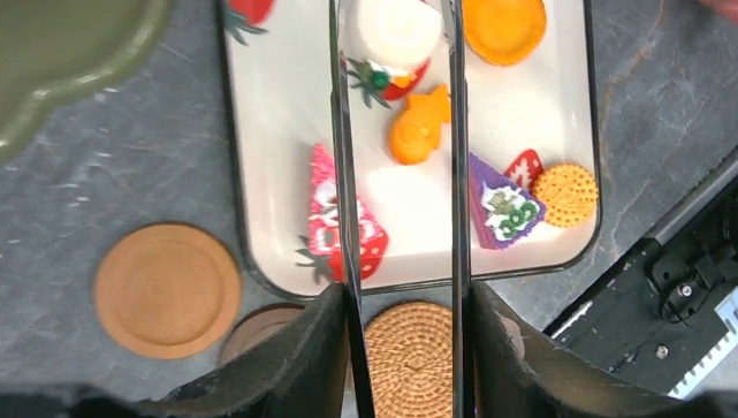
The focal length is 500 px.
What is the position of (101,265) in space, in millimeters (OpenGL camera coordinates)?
(-171, -37, -334)

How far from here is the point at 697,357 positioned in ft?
1.294

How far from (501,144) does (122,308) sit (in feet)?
0.930

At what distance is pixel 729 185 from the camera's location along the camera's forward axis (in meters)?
0.393

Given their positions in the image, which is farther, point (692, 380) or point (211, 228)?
point (692, 380)

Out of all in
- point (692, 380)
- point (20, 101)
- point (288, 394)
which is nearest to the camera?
point (288, 394)

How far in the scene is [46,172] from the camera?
13.04 inches

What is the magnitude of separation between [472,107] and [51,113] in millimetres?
276

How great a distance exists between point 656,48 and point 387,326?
0.310 meters

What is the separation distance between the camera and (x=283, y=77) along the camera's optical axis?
0.347 m

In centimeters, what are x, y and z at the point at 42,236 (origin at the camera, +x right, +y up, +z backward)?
(-20.5, -1.8, -33.1)

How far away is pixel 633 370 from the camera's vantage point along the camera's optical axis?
1.267 ft

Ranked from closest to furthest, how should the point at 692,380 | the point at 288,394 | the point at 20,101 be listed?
the point at 288,394, the point at 20,101, the point at 692,380

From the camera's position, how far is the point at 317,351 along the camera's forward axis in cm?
9.5

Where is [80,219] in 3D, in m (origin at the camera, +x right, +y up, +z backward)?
(-0.184, -0.007, -0.334)

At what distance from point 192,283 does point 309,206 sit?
91 millimetres

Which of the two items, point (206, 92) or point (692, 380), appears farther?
point (692, 380)

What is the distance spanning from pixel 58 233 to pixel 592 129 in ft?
1.236

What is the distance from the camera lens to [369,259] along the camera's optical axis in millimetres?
354

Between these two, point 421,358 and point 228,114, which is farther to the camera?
point 421,358

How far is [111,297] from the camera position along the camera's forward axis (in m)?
0.331

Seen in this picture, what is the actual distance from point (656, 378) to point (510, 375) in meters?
0.395

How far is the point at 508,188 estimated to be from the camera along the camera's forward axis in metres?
0.333
